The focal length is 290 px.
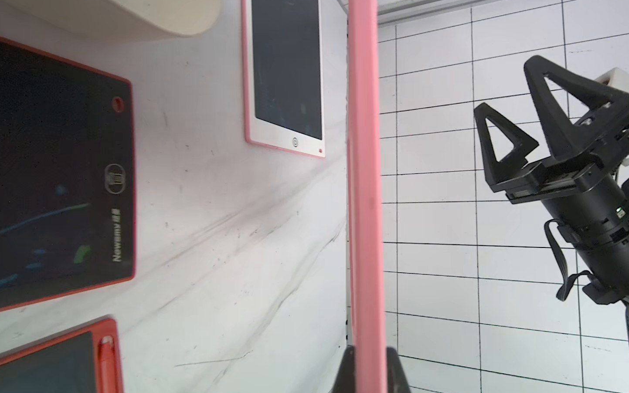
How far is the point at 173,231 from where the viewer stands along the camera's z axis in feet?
0.931

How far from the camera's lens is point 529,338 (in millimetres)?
482

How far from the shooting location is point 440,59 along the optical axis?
59.6 cm

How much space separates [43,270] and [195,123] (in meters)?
0.152

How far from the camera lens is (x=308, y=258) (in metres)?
0.475

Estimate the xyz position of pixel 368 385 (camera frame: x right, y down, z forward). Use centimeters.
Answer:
(1.1, 3.5, 5.7)

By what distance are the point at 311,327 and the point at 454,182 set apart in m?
0.378

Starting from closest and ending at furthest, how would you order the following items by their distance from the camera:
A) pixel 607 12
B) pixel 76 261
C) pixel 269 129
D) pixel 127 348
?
pixel 76 261, pixel 127 348, pixel 269 129, pixel 607 12

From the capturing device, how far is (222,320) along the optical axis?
328 millimetres

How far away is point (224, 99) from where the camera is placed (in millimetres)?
336

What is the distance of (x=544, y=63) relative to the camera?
7.76 inches

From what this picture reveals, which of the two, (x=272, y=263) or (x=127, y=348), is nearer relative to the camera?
(x=127, y=348)

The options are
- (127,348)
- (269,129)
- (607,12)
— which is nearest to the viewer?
(127,348)

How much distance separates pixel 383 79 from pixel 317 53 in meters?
0.215

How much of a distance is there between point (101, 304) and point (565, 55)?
730mm

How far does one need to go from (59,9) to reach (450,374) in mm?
695

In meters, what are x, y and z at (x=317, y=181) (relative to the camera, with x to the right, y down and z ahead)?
(0.010, -0.025, 0.510)

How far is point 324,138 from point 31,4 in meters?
0.390

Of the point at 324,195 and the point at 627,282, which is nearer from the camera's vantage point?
the point at 627,282

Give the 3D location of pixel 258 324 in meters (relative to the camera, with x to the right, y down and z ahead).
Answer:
(-0.064, 0.145, 0.374)

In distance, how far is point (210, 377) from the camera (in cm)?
31.4

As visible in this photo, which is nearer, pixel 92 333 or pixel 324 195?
pixel 92 333

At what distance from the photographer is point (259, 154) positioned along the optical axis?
1.256 feet
